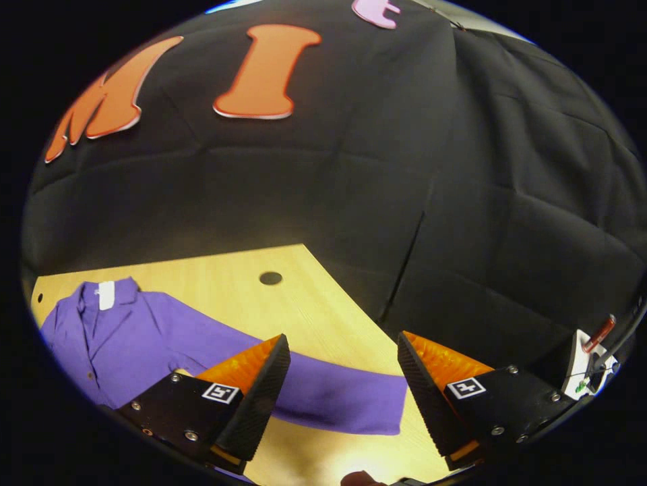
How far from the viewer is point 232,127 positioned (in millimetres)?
385

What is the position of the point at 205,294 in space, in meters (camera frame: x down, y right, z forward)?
(0.124, -0.259, 0.409)

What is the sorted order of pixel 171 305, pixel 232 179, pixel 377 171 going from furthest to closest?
pixel 377 171 → pixel 232 179 → pixel 171 305

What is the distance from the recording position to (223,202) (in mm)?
485

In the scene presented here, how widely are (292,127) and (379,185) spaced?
31.1 cm

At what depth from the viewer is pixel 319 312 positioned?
0.357m

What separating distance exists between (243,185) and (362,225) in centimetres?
37.4

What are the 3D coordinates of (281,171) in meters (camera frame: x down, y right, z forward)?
(-0.200, -0.105, 0.502)

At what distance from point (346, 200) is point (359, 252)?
0.673 ft

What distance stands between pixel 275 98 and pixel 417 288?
74.3cm

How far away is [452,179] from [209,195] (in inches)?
25.85

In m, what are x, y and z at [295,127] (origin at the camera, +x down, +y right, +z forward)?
(-0.312, -0.070, 0.446)

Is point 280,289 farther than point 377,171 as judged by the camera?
No

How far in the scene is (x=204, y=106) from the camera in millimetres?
321

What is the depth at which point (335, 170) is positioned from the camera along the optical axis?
553 millimetres

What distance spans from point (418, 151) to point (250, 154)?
1.560ft

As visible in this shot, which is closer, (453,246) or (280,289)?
(280,289)

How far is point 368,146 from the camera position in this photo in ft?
1.756

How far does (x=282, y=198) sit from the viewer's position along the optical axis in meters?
0.546

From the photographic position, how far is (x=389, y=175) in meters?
0.586

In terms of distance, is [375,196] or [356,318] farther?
[375,196]

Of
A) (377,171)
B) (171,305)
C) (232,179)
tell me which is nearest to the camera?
(171,305)

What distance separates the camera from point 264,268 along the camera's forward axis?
48.6 centimetres
